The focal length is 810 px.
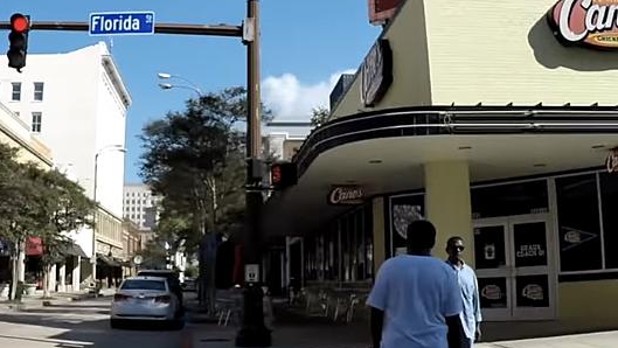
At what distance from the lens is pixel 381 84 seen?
1530 cm

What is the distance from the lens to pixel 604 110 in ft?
41.5

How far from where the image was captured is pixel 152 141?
3398cm

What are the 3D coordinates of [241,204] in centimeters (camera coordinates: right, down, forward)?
(-337, 153, 3985)

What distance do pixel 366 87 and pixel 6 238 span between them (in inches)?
935

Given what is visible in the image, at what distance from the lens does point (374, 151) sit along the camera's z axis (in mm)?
13615

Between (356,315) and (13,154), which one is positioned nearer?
(356,315)

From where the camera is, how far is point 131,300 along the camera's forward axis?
21386mm

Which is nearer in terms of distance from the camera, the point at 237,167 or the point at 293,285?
the point at 237,167

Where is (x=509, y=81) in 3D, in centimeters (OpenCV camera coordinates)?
(335, -156, 1384)

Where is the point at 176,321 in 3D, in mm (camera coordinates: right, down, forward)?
(-3744, 4180, 22778)

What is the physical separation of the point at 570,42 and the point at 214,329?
1187cm

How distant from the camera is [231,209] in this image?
39.7 m

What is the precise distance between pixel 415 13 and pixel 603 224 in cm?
591

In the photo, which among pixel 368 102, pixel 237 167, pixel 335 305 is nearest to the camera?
pixel 368 102

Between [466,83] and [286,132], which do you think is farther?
[286,132]

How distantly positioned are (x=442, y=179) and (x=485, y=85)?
1874mm

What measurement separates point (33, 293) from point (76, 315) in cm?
2545

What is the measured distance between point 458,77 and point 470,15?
3.86 feet

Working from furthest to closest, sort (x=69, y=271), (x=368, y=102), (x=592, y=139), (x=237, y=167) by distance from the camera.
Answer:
(x=69, y=271) → (x=237, y=167) → (x=368, y=102) → (x=592, y=139)

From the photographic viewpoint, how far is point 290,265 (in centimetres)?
4682

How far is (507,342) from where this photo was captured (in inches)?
538

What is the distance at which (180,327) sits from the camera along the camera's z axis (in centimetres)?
2267
